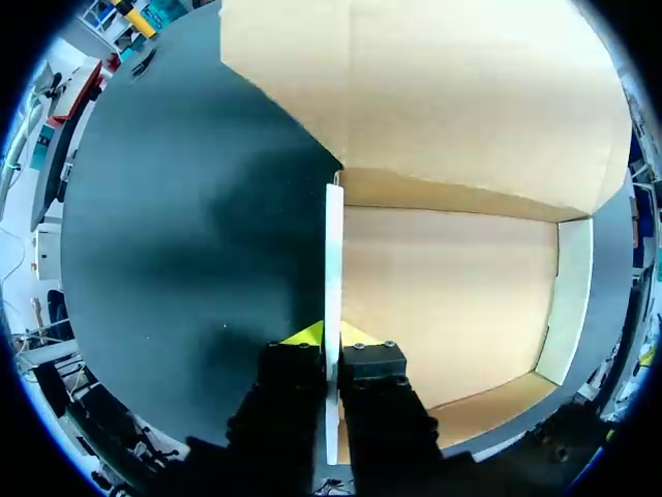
The distance from the camera to the point at column 224, row 266 is thirteen centimetres.
Looking through the camera, the point at column 242, row 279 is about thirteen centimetres away.
The camera sees the point at column 239, row 98 at a depth of thirteen centimetres.
